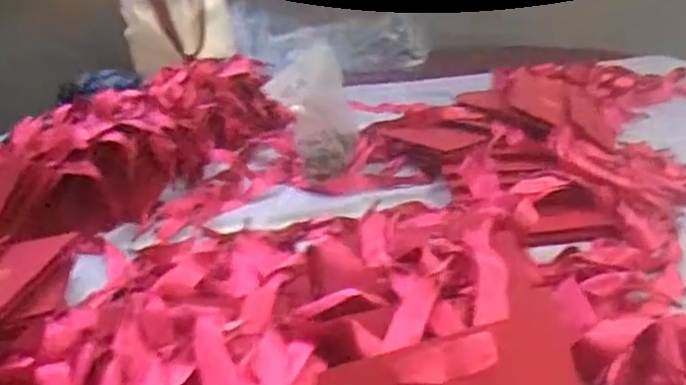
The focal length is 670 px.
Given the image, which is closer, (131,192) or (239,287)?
(239,287)

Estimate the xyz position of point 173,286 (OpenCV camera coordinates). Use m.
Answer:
(-0.129, 0.072, 0.512)

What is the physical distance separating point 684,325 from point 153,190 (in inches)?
23.86

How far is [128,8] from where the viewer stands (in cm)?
123.4

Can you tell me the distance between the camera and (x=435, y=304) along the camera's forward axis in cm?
42.0

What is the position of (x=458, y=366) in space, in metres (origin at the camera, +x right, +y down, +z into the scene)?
(0.064, 0.096, 0.372)

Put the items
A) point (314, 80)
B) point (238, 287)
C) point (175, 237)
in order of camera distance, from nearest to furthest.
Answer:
point (238, 287) → point (175, 237) → point (314, 80)

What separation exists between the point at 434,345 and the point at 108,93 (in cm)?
63.2

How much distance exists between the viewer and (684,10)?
1.476m

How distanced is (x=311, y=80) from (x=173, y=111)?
21.3 cm

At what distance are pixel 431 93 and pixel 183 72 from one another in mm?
407

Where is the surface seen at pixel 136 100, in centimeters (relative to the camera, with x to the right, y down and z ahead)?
(-27.8, -12.4, 90.7)

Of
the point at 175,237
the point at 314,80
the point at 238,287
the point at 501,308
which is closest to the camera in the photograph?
the point at 501,308

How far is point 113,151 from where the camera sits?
794 millimetres

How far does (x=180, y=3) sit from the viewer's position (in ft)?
3.886

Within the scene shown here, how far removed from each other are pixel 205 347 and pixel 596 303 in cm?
32.3

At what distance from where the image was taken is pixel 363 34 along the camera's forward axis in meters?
1.395

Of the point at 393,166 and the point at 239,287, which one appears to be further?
the point at 393,166

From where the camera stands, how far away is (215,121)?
3.177 ft

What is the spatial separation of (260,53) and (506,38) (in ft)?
2.086

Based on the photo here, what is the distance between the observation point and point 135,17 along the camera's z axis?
3.985 feet

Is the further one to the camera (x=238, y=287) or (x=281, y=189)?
(x=281, y=189)

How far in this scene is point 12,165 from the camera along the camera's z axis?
816 millimetres
